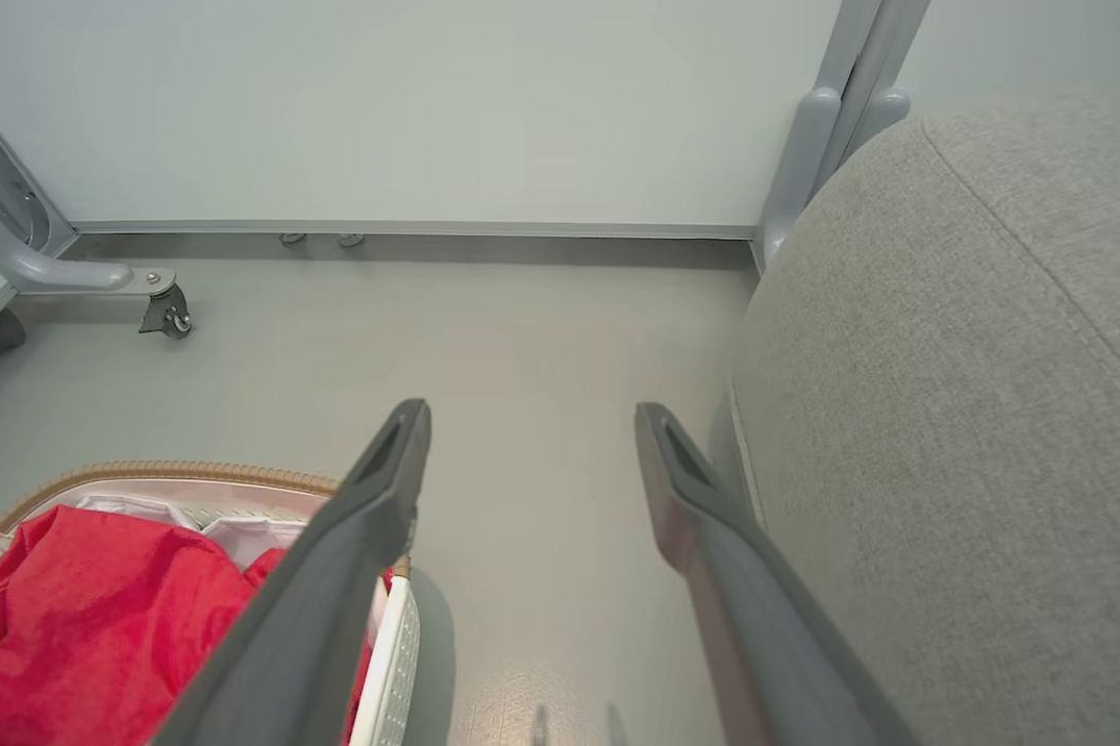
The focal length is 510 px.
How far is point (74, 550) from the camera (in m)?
0.326
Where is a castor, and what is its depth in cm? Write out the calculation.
Pixel: (165, 314)
Edges: (164, 333), (172, 284)
Apparent size = √((172 - 164)² + (333 - 284)²) = 50 px
Physical size ≈ 6.2 cm
Distance = focal length × physical size / apparent size = 510 × 6.2 / 50 = 63.2 cm
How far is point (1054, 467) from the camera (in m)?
0.155
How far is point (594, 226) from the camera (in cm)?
63.3
